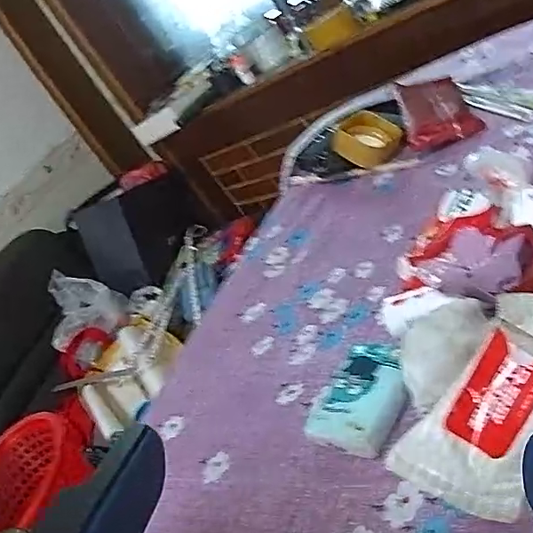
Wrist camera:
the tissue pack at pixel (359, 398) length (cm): 7
